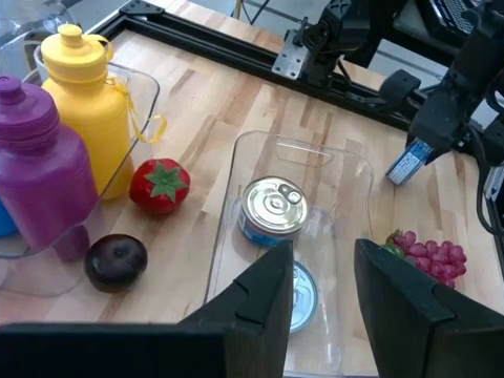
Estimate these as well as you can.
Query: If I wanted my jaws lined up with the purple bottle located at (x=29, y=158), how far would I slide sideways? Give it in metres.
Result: Left: 0.211 m.
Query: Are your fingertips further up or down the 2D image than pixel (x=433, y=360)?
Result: Up.
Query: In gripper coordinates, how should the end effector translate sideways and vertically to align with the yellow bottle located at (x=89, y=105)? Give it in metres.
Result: Left: 0.199 m; up: 0.025 m.
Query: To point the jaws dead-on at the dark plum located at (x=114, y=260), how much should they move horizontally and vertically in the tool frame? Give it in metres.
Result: Left: 0.182 m; down: 0.115 m.
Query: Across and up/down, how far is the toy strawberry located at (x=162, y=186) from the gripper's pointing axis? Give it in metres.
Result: Left: 0.160 m; down: 0.067 m.
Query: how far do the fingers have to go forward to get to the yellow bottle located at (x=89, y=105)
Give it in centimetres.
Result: Approximately 21.9 cm.
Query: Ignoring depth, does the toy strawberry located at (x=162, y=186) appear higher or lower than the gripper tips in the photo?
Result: Higher.
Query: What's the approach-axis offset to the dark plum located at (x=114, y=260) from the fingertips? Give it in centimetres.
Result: Approximately 18.2 cm.
